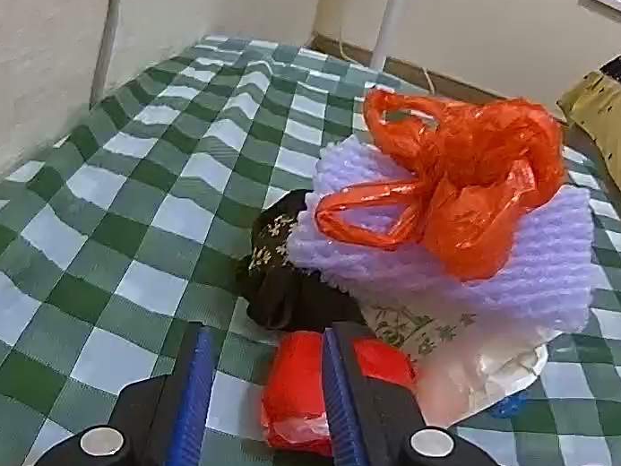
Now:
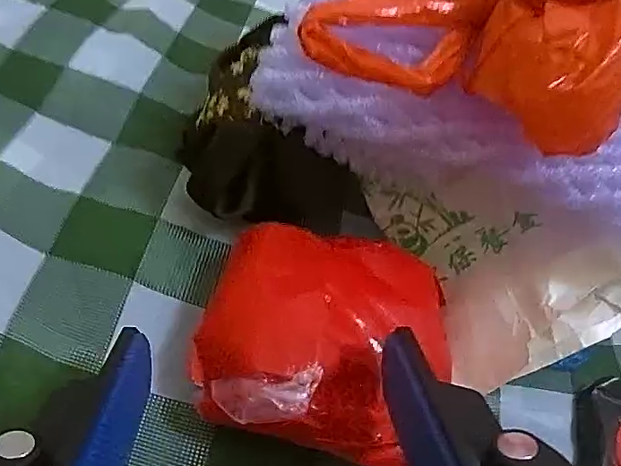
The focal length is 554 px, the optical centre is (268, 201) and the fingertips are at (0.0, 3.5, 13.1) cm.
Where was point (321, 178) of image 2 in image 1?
[332, 302]
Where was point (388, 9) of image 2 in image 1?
[369, 196]
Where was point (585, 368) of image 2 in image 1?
[523, 416]
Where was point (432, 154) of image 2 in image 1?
[398, 285]
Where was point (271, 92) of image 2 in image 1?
[300, 253]
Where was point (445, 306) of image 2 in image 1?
[415, 378]
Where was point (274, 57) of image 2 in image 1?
[301, 232]
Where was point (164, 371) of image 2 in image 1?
[242, 422]
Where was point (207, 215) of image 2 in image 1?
[261, 328]
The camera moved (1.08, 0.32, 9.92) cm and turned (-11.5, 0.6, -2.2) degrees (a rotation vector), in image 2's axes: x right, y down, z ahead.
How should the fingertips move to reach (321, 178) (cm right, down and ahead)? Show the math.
Same point in image 1: (332, 302)
Lens distortion: too large to triangulate
Estimated depth ≈ 16.8 cm
Right of the camera = (x - centre x) × depth / focal length = (321 - 268) × 16.8 / 554 = 1.6 cm
Down from the camera = (y - centre y) × depth / focal length = (178 - 201) × 16.8 / 554 = -0.7 cm
From the fingertips = (right, down, depth) - fingertips = (1.6, -0.7, 16.8) - (0.0, 3.5, 13.1) = (1.6, -4.2, 3.7) cm
Would the fingertips close on that exact spot? no
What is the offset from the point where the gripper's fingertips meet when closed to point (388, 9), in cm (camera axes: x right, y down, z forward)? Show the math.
Same point in image 1: (369, 196)
Lens distortion: too large to triangulate
Estimated depth ≈ 14.4 cm
Right of the camera ≈ 3.3 cm
Down from the camera ≈ -5.3 cm
From the fingertips = (right, down, depth) - fingertips = (3.3, -5.3, 14.4) - (0.0, 3.5, 13.1) = (3.3, -8.8, 1.3) cm
Would the fingertips close on that exact spot? no
